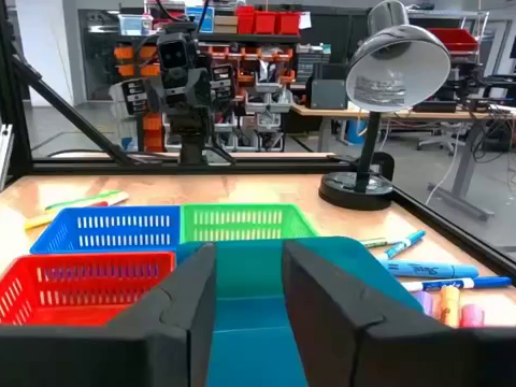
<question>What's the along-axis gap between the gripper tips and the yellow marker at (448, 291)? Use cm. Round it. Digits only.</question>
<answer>20</answer>
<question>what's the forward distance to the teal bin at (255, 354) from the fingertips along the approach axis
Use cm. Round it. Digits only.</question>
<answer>9</answer>
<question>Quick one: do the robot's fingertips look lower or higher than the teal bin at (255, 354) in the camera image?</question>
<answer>higher</answer>
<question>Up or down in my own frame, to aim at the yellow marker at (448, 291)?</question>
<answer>down</answer>
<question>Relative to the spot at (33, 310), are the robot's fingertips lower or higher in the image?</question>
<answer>higher</answer>
